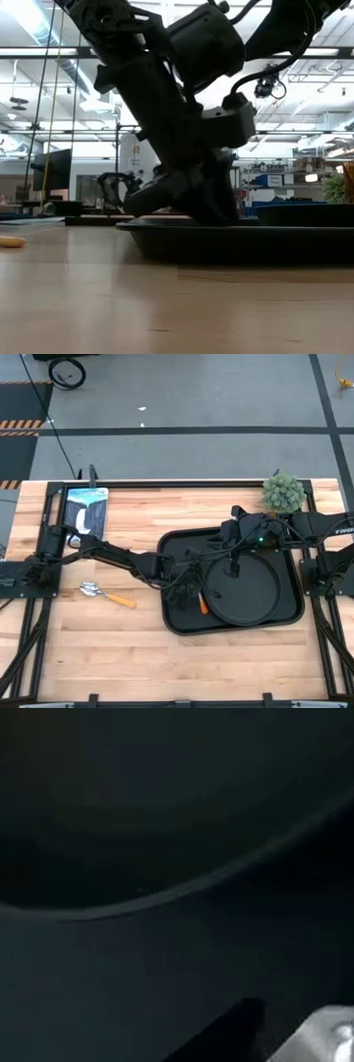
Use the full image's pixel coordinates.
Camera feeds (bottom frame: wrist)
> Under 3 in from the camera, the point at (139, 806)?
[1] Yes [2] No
[2]
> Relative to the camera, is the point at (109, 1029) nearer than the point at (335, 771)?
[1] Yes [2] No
[2]
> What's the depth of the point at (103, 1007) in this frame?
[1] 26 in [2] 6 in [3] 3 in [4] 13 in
[2]
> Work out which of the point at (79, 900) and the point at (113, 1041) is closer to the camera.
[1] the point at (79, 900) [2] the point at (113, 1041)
[1]
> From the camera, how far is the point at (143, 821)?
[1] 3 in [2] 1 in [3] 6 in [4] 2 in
[3]
